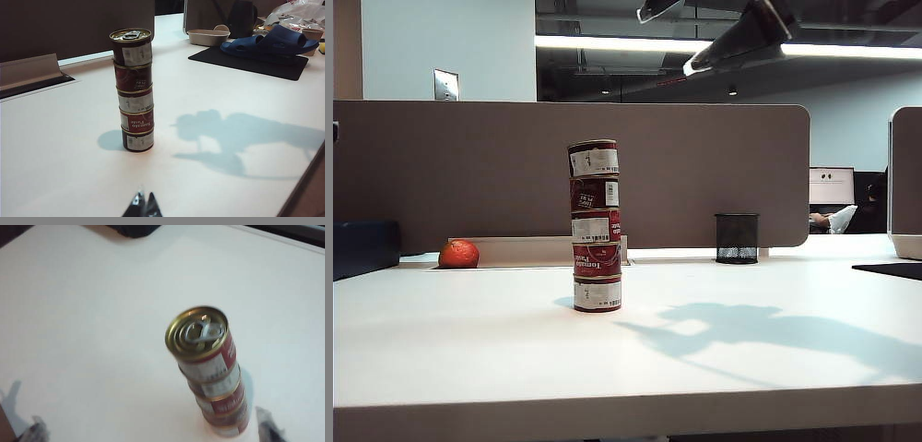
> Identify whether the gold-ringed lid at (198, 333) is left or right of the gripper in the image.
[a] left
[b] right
b
